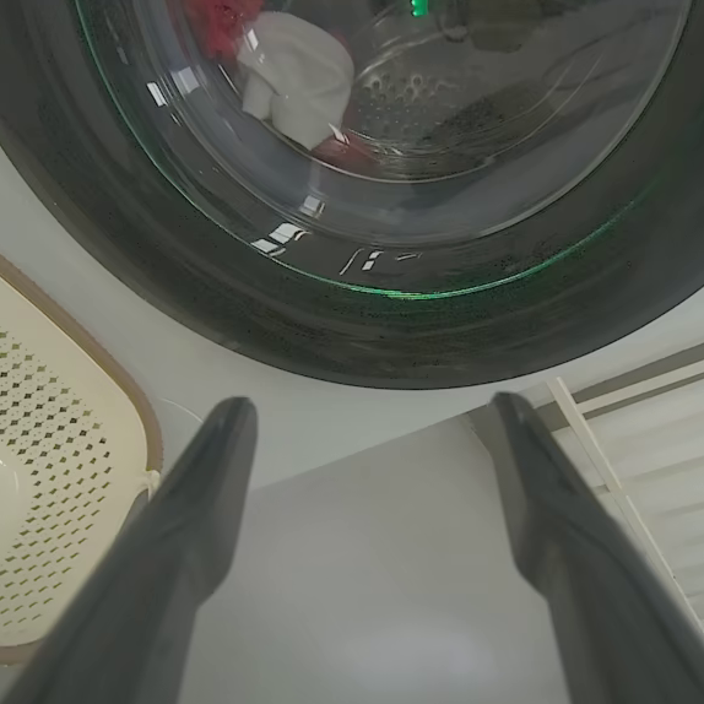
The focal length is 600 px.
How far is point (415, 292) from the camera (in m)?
0.386
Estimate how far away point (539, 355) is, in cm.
39.3
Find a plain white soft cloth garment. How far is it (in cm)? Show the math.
Pixel: (297, 60)
Edges: (239, 43), (345, 107)
Apparent span = sqrt((345 - 239)^2 + (107 - 43)^2) = 124 px
Real span: about 8.5 cm
Depth = focal length * real span / apparent span = 600 * 8.5 / 124 = 41.1 cm
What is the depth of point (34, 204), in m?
0.405
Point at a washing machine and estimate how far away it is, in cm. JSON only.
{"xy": [411, 146], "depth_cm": 44.4}
